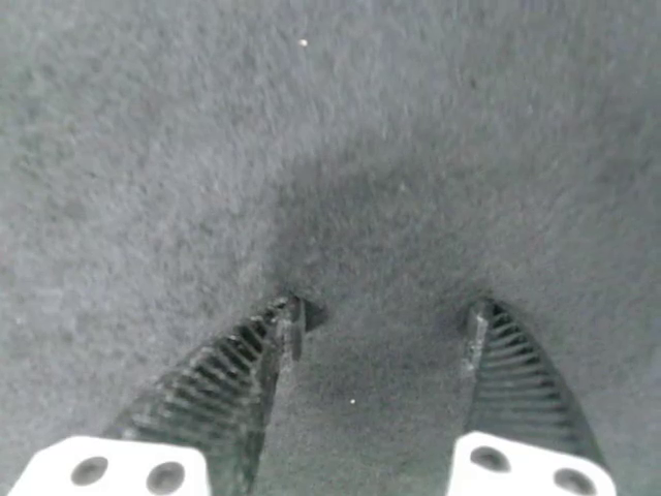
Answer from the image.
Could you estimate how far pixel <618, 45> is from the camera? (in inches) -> Approx. 4.7 in.
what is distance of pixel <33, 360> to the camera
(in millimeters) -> Approx. 146 mm.
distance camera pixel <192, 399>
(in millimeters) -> Approx. 90 mm.
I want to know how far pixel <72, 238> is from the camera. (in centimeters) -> Approx. 13.0 cm.
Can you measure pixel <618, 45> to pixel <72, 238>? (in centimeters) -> Approx. 15.3 cm.
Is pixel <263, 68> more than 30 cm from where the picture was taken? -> No.
